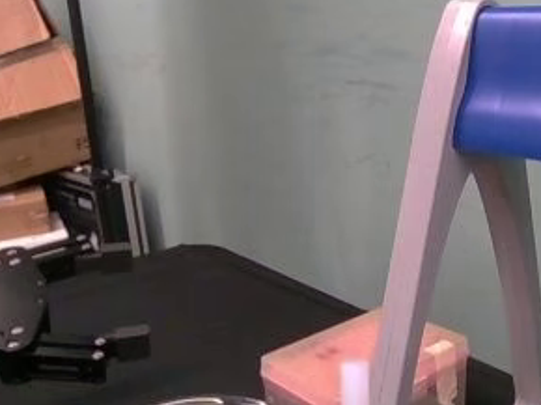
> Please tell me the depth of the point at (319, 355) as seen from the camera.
48.1 centimeters.
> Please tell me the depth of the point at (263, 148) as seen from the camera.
128.7 centimeters.
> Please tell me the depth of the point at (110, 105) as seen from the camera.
185.4 centimeters.
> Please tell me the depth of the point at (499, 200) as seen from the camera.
38.6 centimeters.
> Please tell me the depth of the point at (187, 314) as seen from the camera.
69.7 centimeters.
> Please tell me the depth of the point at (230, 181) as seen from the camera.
141.8 centimeters.
